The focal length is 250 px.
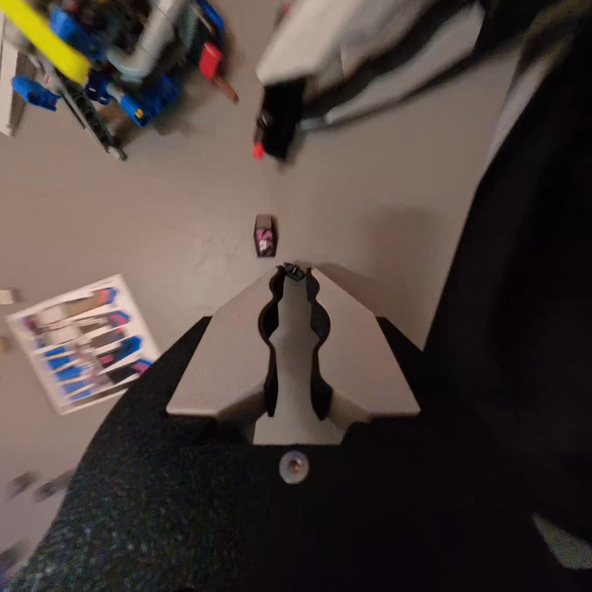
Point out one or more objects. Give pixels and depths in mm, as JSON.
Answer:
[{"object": "grey counter", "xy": [128, 208], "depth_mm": 161}]

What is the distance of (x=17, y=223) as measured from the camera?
0.161 metres

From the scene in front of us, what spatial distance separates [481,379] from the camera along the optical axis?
0.173m

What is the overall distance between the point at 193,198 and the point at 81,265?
0.291 ft

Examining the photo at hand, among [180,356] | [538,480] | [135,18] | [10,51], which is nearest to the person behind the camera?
[180,356]

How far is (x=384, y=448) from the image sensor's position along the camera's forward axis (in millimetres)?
58

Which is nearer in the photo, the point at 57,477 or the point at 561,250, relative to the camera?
the point at 561,250

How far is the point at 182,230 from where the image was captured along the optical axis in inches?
6.43

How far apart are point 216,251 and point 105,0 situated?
113 mm

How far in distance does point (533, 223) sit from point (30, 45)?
26.8cm

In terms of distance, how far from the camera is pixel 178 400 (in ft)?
0.218

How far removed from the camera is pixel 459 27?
115 mm

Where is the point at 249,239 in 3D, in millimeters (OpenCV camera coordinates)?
(-31, -38, 165)

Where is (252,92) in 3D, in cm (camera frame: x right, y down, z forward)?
(-2.7, -12.4, 15.1)

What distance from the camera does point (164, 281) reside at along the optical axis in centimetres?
16.9

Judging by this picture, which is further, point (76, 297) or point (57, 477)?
point (57, 477)

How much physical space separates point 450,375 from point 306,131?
19.6 centimetres

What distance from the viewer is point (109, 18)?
0.347 ft
